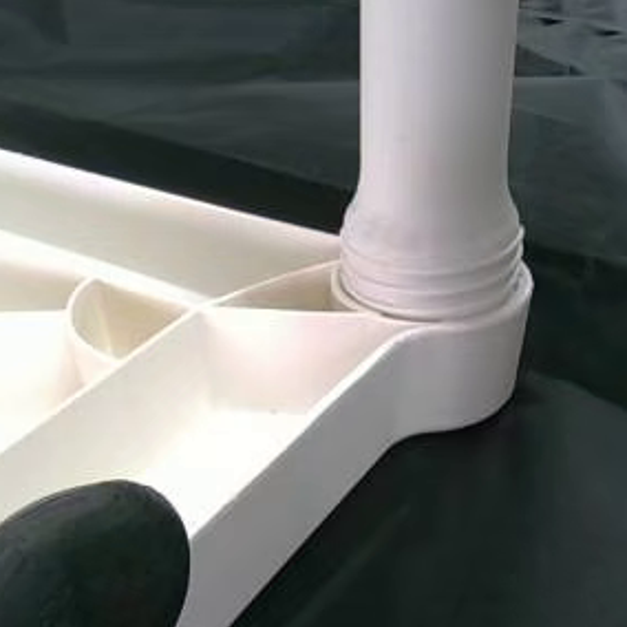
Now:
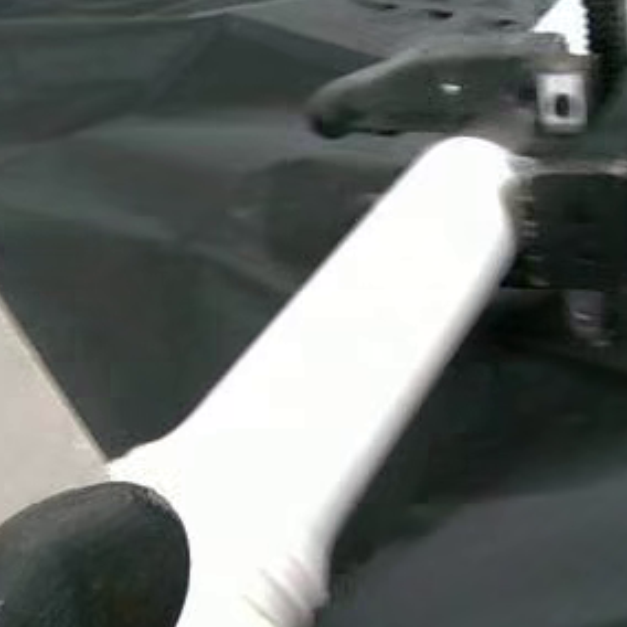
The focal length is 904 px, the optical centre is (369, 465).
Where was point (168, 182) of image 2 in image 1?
[301, 128]
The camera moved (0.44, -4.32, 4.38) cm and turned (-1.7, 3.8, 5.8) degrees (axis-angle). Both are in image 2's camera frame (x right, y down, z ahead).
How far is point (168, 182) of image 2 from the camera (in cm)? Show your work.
Same point in image 1: (301, 128)
Lens distortion: small
Corrected for the turn = (301, 128) rotated by (1.7, -3.8, -5.8) degrees = (203, 106)
Parallax in y = 106 − 182 = -76 px
Pixels from centre = 106 − 465 = -359 px
Depth = (focal length × move down − pixels from centre × move ahead) ÷ parallax = (904 × (-4.32) − (-359) × 4.38) ÷ (-76) = (-3905.28 − (-1572.42)) ÷ (-76) = -2332.86 ÷ (-76) = 30.7 cm
